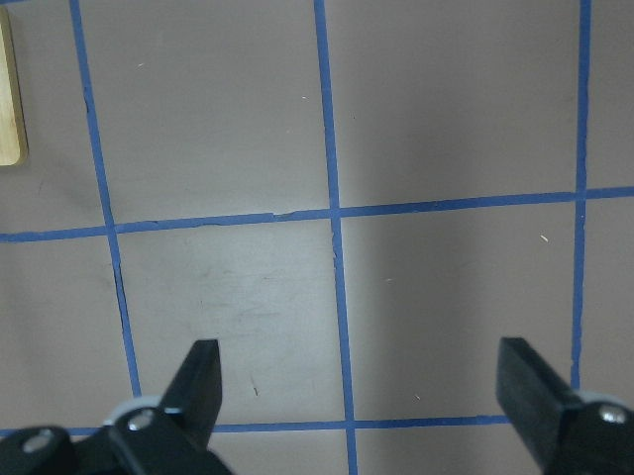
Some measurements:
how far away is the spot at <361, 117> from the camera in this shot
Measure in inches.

I'd say 17.7 inches.

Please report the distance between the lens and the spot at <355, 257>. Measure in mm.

I'd say 477 millimetres.

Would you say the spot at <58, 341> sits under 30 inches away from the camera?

Yes

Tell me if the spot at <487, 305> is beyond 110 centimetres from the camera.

No

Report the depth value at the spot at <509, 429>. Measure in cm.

I'd say 50.0 centimetres.

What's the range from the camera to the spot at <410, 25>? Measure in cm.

About 43.1 centimetres.

